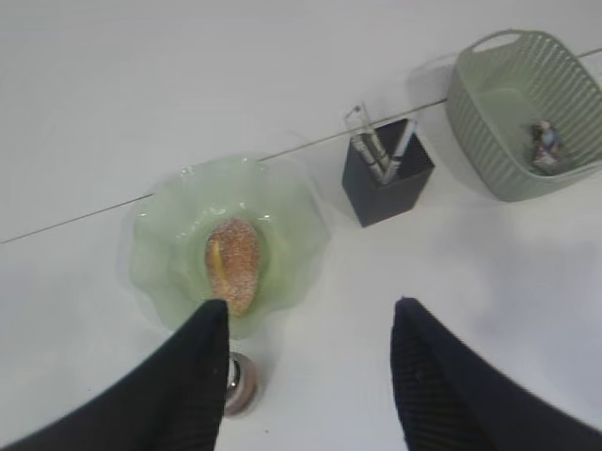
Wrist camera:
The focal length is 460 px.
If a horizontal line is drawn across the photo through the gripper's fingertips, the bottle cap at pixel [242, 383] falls below it.
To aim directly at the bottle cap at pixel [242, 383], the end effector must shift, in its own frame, down.
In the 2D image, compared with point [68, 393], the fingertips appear higher.
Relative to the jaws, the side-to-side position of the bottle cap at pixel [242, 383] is 5 centimeters to the left.
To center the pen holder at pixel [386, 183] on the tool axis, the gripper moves 9 centimeters to the right and 9 centimeters down.
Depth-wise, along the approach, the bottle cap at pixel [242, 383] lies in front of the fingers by 21 centimeters.
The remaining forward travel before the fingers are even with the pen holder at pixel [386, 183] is 42 centimeters.
